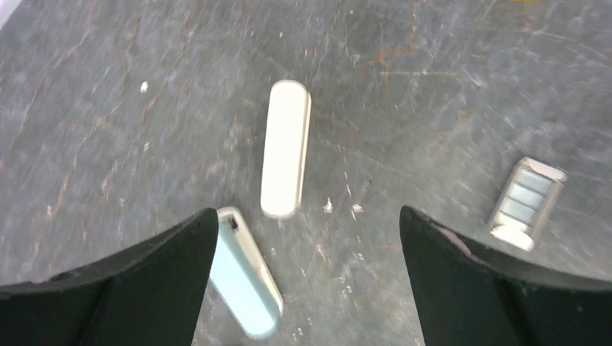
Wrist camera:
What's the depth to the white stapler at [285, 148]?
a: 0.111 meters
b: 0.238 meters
b

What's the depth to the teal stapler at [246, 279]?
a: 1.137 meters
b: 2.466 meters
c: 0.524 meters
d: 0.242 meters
d

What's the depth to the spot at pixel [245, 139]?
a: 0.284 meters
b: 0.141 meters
a

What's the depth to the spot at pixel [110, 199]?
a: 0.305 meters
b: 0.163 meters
a

